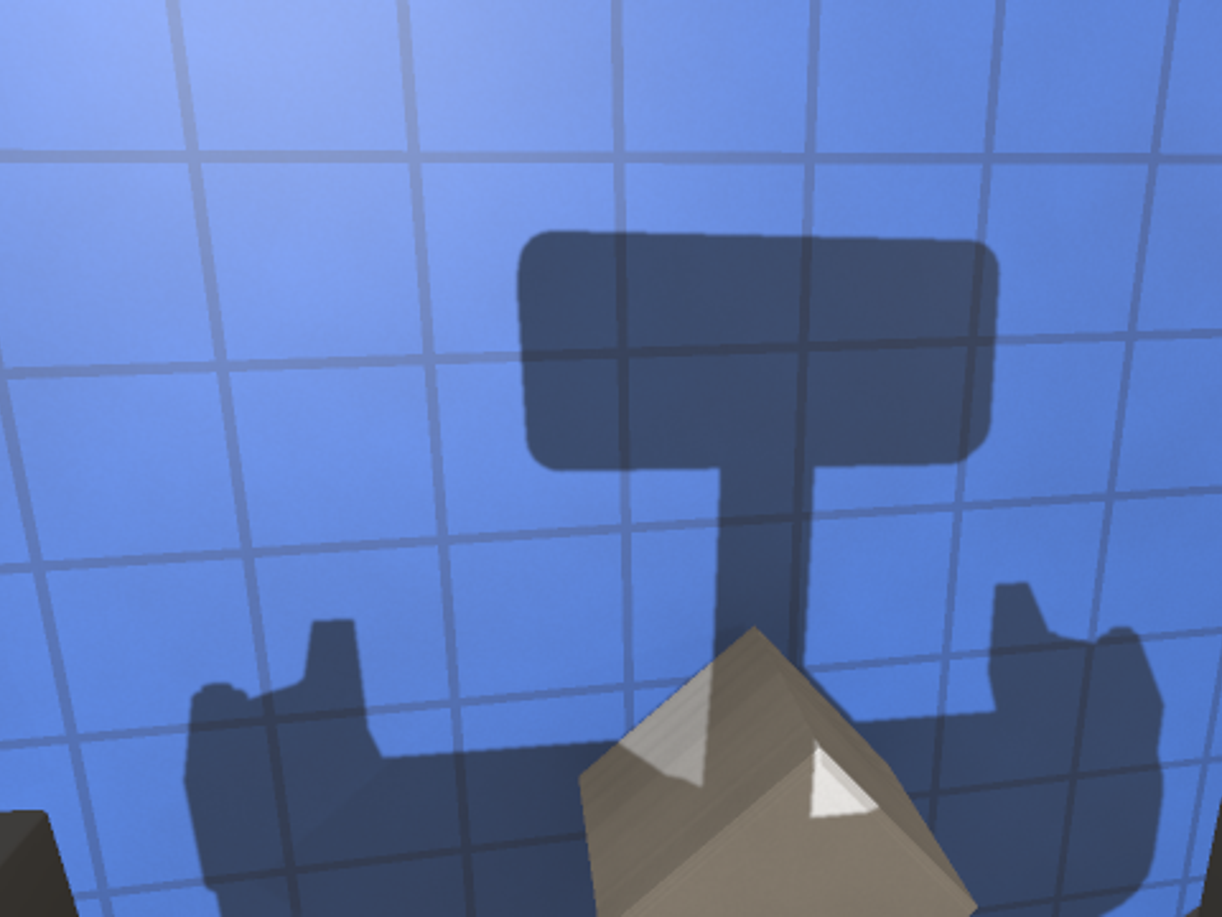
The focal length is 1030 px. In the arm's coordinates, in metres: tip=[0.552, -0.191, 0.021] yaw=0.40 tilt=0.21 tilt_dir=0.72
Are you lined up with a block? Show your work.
Block: at (757, 808)
Going straight down, the gripper lands at: (568, 536)
Offset right in the image: about 0.022 m
Offset up in the image: about -0.029 m
Image right, in the arm's axes = (cos(yaw), sin(yaw)) = (cos(0.40), sin(0.40)) = (0.921, 0.389)
Image up, in the arm's axes = (-sin(yaw), cos(yaw)) = (-0.389, 0.921)
Move = offset right * image right + offset up * image up = 0.022 * (0.921, 0.389) + (-0.029) * (-0.389, 0.921) = (0.032, -0.018) m
New position = tip + move = (0.552, -0.191) + (0.032, -0.018) = (0.584, -0.209) m
Distance to move = sqrt(0.032^2 + (-0.018)^2) = 0.037 m
Lined up (within 0.02 m)? 0.037 >= 0.02, so no
